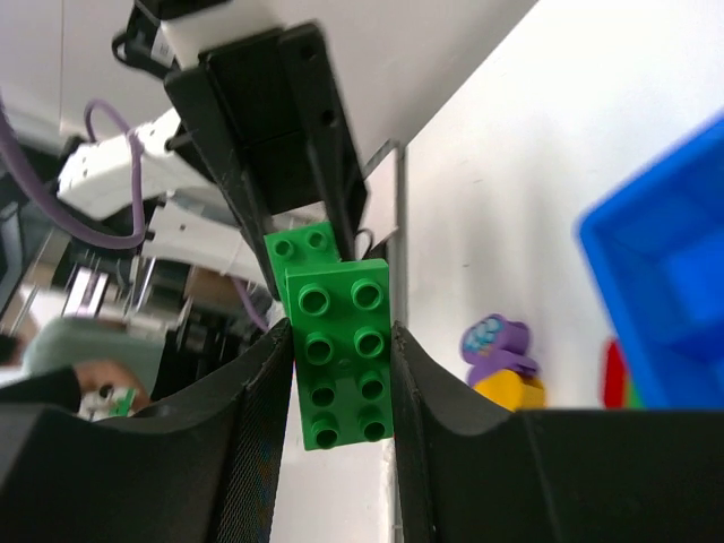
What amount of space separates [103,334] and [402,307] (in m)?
2.338

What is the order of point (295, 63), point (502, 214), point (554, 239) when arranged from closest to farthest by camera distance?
point (295, 63), point (554, 239), point (502, 214)

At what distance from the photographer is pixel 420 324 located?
580 mm

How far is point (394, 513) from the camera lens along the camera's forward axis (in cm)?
50.6

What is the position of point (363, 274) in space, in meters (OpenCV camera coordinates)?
(0.000, -0.001, 0.130)

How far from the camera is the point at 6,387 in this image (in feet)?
3.291

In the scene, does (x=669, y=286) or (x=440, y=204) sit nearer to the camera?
(x=669, y=286)

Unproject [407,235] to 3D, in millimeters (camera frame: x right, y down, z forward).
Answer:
(70, -65, 685)

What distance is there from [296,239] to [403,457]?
0.133 meters

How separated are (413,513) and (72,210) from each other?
509 millimetres

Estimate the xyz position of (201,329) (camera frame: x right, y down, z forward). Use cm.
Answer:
(-91.0, 29.2, 250.8)

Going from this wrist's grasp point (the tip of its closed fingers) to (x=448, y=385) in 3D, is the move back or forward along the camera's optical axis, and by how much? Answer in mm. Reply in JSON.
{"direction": "back", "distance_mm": 59}

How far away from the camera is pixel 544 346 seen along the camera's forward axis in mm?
398

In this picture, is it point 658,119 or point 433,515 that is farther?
point 658,119

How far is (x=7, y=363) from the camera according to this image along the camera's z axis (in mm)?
2337

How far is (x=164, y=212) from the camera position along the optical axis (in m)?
0.539

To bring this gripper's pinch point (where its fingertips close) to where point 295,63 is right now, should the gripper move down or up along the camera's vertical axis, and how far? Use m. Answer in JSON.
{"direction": "up", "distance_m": 0.122}

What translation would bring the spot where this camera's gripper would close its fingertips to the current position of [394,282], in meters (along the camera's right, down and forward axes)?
(0.055, -0.010, 0.527)

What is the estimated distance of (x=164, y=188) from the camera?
422mm

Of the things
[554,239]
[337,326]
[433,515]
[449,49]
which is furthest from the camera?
[449,49]

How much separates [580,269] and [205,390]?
37.7 centimetres

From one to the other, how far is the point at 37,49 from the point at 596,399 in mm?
884

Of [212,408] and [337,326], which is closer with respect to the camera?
[212,408]

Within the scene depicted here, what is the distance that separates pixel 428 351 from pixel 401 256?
0.185m

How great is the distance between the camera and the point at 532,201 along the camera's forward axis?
1.530 ft

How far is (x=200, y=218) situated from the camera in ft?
1.827

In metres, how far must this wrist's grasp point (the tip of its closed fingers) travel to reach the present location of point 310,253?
0.070
